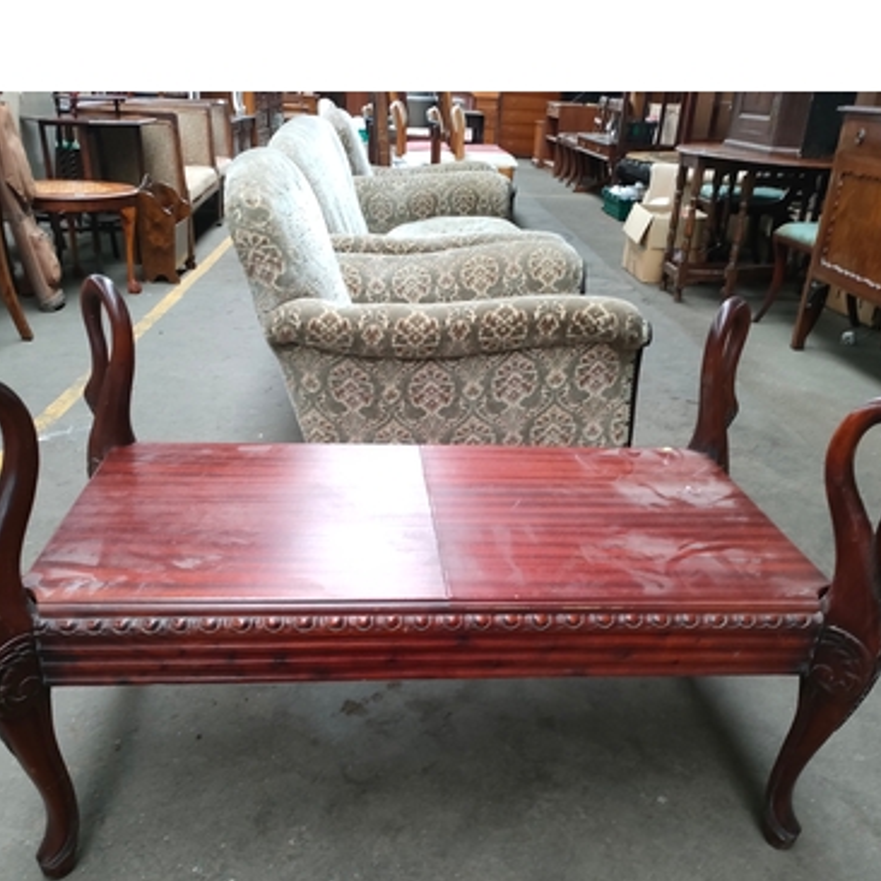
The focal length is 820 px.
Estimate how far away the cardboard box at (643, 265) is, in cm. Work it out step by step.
Edges: (621, 259), (664, 265)
True span ≈ 25.9 cm
Span in pixels = √((664 − 621)² + (265 − 259)²) = 43 px
Depth = focal length × true span / span in pixels = 820 × 25.9 / 43 = 493.9 cm
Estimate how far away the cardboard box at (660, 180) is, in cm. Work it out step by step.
Edges: (660, 161), (649, 205)
True span ≈ 28.6 cm
Span in pixels = √((660 − 649)² + (205 − 161)²) = 45 px
Depth = focal length × true span / span in pixels = 820 × 28.6 / 45 = 521.2 cm
